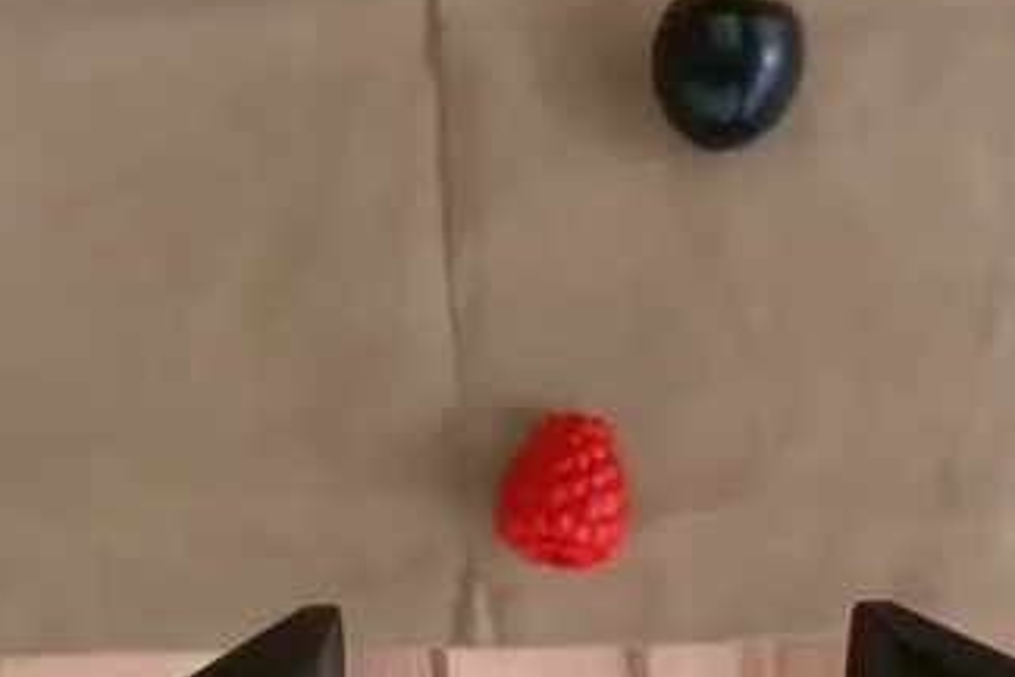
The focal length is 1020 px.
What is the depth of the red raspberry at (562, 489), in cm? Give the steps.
Real size ≈ 2.8 cm
Opposite edges: (562, 412), (562, 568)
Size in the image = 568 - 412 = 156 px
Distance = focal length · real size / size in the image = 1020 · 2.8 / 156 = 18.3 cm
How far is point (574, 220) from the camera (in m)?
0.183
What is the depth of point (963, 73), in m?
0.177
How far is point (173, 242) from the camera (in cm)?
18.4
